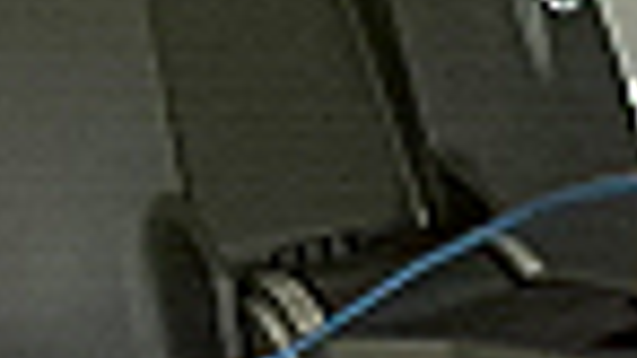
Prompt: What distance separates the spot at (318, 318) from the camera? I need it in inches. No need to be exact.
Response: 16 in

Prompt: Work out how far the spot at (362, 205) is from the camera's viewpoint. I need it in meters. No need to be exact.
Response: 0.58 m

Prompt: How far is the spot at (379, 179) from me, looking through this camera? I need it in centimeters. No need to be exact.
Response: 59 cm

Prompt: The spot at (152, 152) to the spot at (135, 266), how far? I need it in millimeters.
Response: 69 mm

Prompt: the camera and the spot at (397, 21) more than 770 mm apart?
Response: nope

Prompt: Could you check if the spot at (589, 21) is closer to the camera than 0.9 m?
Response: yep

